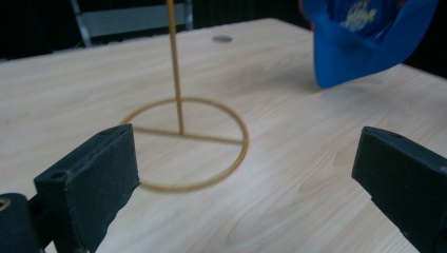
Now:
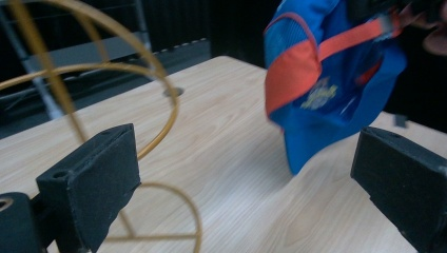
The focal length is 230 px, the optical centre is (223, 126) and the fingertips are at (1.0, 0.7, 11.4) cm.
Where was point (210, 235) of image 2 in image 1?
[257, 144]
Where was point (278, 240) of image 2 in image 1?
[328, 159]
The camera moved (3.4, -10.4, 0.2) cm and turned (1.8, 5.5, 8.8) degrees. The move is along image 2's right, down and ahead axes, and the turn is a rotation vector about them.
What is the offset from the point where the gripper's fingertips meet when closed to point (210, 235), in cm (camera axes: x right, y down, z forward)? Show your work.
In image 1: (257, 144)
Lens distortion: small
With the camera's turn undone = (257, 144) rotated by (-1.8, -5.5, -8.8) degrees = (238, 147)
Disparity in y = 147 − 235 = -88 px
Pixels from centre = 147 − 126 = 21 px
Depth = (focal length × move down − pixels from centre × move ahead) / disparity = (230 × (-10.4) − 21 × 0.2) / (-88) = (-2392 − 4.2) / (-88) = -2396.2 / (-88) = 27.2 cm
Right of the camera = (x − centre x) × depth / focal length = (210 − 223) × 27.2 / 230 = -1.5 cm
Down from the camera = (y − centre y) × depth / focal length = (235 − 126) × 27.2 / 230 = 12.9 cm
From the fingertips = (right, down, depth) − fingertips = (-1.5, 12.9, 27.2) − (1.0, 0.7, 11.4) = (-2.5, 12.2, 15.8) cm
If I closed now, would that point be between the fingertips? no
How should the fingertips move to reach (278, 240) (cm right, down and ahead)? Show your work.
In image 1: (328, 159)
Lens distortion: small
With the camera's turn undone = (328, 159) rotated by (-1.8, -5.5, -8.8) degrees = (307, 151)
Disparity in y = 151 − 240 = -89 px
Pixels from centre = 151 − 126 = 25 px
Depth = (focal length × move down − pixels from centre × move ahead) / disparity = (230 × (-10.4) − 25 × 0.2) / (-89) = (-2392 − 5) / (-89) = -2397 / (-89) = 26.9 cm
Right of the camera = (x − centre x) × depth / focal length = (278 − 223) × 26.9 / 230 = 6.4 cm
Down from the camera = (y − centre y) × depth / focal length = (240 − 126) × 26.9 / 230 = 13.3 cm
From the fingertips = (right, down, depth) − fingertips = (6.4, 13.3, 26.9) − (1.0, 0.7, 11.4) = (5.4, 12.6, 15.5) cm
If I closed now, would that point be between the fingertips? no
